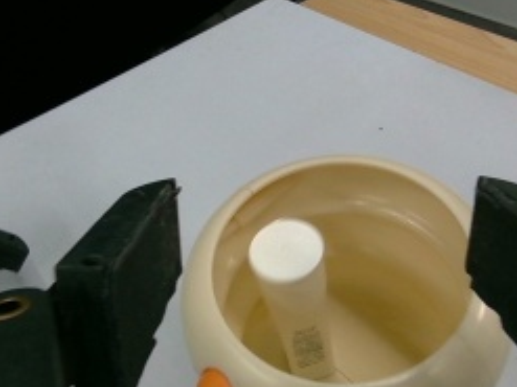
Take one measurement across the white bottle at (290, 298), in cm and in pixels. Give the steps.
Real span ~ 1.9 cm
Edge pixels: (266, 301), (324, 296)
Apparent span = sqrt((324 - 266)**2 + (301 - 296)**2) = 58 px
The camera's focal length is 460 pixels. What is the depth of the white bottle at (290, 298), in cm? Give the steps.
Depth = focal length * real span / apparent span = 460 * 1.9 / 58 = 15.1 cm
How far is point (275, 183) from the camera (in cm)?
16.5
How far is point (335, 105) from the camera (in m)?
0.344
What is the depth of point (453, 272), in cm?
15.3
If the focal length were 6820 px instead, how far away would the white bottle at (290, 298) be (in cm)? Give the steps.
Depth = focal length * real span / apparent span = 6820 * 1.9 / 58 = 223.4 cm
